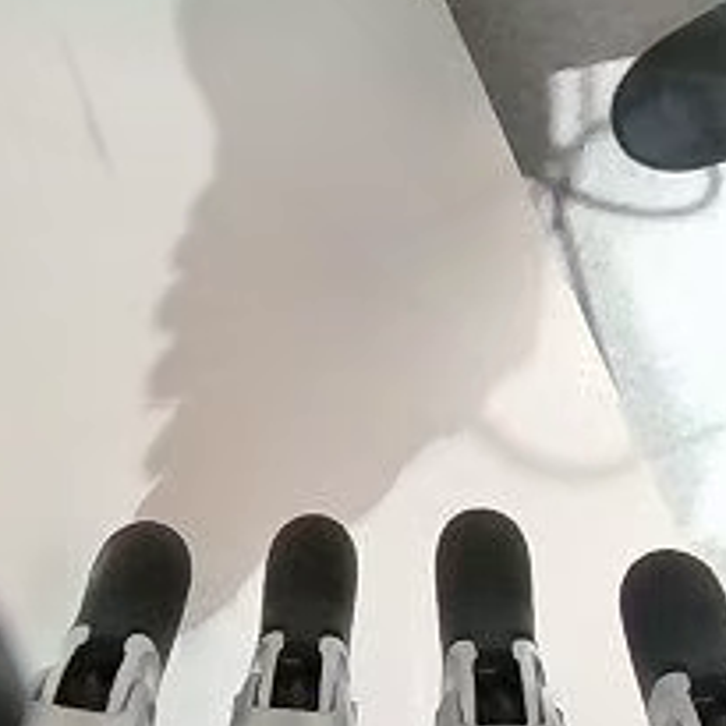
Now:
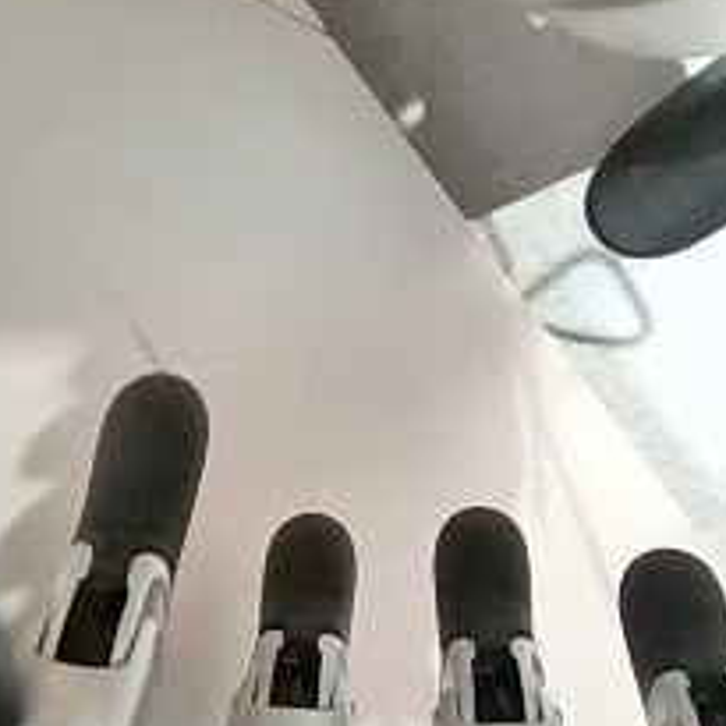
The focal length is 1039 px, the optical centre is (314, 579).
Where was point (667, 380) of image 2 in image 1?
[661, 298]
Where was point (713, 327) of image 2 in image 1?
[713, 261]
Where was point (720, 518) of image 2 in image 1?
[674, 449]
